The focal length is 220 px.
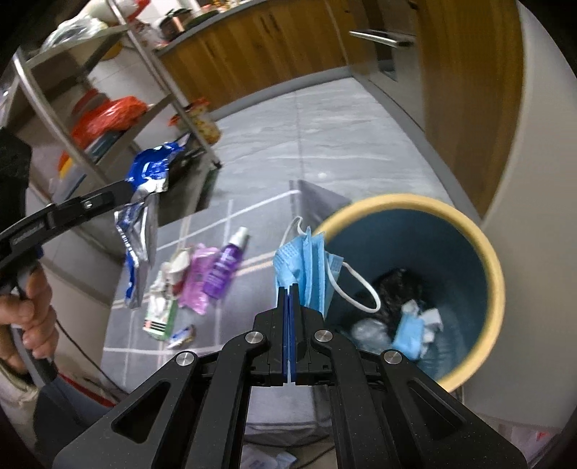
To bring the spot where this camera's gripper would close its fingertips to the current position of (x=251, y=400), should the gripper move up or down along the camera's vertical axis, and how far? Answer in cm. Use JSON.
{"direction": "down", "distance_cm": 16.6}

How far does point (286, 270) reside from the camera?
138mm

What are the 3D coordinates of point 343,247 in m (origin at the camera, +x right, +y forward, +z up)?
(0.076, 0.307, -0.014)

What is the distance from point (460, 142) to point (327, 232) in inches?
15.79

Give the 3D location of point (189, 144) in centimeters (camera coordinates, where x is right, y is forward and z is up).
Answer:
(-43.0, 82.2, 40.2)

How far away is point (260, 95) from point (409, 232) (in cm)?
155.3

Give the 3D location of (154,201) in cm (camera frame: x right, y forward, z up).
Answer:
(-10.8, 15.2, 2.9)

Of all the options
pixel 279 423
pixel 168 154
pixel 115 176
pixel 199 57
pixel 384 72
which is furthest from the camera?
pixel 199 57

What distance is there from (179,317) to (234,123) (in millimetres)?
1384

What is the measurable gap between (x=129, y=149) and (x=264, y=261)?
1038mm

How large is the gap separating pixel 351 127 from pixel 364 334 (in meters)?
0.839

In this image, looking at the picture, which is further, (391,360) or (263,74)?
(263,74)

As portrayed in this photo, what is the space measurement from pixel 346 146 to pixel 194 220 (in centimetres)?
62.8

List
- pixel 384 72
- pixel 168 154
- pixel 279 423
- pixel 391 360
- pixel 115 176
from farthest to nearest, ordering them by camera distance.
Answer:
pixel 115 176 → pixel 384 72 → pixel 279 423 → pixel 168 154 → pixel 391 360

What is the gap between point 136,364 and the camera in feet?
0.977

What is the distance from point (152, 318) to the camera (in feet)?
1.071

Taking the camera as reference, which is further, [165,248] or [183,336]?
[165,248]

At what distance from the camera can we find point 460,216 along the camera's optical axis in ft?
0.717

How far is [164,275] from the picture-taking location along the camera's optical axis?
29.9cm

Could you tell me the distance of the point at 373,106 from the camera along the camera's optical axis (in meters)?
0.911

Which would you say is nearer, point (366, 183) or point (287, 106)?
point (366, 183)

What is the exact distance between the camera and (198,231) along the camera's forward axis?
17.21 inches

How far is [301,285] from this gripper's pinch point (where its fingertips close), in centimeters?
1.0

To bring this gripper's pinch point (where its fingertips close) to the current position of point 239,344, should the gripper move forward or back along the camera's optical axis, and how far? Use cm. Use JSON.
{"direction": "back", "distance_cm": 5.8}

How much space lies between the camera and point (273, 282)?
0.307 metres

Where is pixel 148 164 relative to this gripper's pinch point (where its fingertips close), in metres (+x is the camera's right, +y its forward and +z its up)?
(-0.110, 0.011, 0.093)

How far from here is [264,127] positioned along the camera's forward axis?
113.9 centimetres
